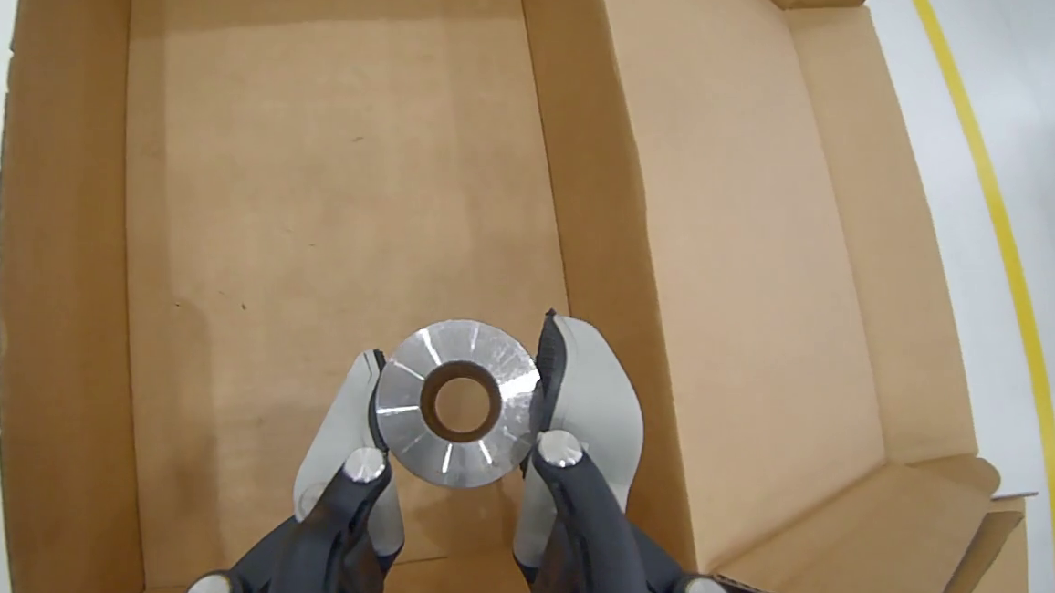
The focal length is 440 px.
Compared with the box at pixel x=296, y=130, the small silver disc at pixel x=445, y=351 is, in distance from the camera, closer.
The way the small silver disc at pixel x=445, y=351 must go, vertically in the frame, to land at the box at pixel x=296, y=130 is up.
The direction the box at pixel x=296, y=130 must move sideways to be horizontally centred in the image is right.
